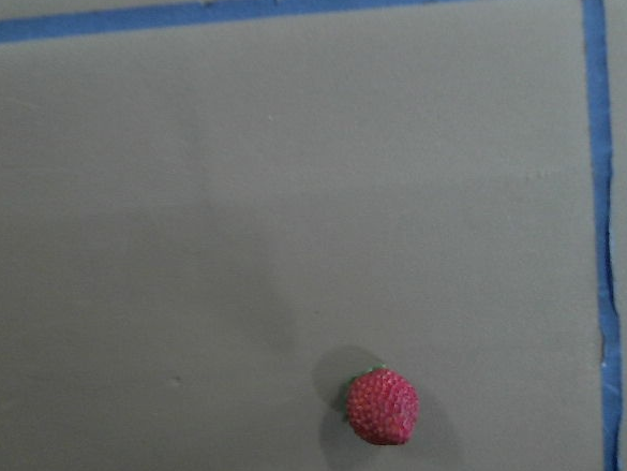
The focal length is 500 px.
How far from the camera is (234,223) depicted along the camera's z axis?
21.7 centimetres

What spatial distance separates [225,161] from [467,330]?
0.426ft

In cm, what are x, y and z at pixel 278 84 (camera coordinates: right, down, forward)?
(-1.5, -6.4, 21.3)

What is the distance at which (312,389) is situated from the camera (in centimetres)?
22.2

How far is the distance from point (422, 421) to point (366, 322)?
0.171ft

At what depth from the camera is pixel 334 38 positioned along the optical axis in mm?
213

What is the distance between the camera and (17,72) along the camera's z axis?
0.210 meters

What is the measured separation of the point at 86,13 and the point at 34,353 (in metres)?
0.149

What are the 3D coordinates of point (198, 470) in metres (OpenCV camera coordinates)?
(-0.052, 0.106, 0.223)

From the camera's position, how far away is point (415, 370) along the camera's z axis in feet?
0.729

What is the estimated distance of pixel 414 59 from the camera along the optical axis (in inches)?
8.43

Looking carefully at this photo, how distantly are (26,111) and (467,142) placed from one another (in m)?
0.190

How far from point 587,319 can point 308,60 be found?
167 millimetres

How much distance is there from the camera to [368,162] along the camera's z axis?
0.216m

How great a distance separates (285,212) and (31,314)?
0.121 metres

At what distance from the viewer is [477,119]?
216 millimetres

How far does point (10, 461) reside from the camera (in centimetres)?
22.1

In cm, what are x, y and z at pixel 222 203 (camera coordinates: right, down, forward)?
(-4.0, -1.4, 21.6)
